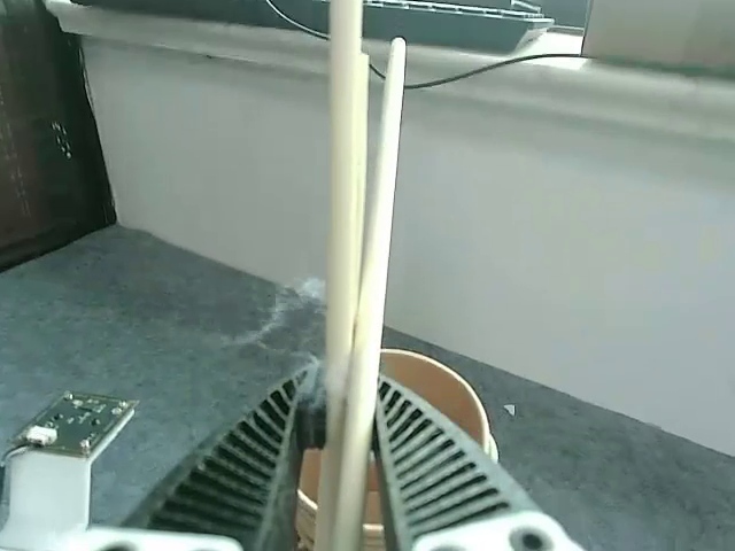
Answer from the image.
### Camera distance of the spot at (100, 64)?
It's 668 mm away.

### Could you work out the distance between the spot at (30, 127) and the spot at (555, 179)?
Estimated: 633 mm.

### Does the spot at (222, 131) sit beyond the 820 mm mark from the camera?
no

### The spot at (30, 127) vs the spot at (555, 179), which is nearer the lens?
It looks like the spot at (555, 179) is nearer.

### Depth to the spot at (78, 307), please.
637 mm, roughly.

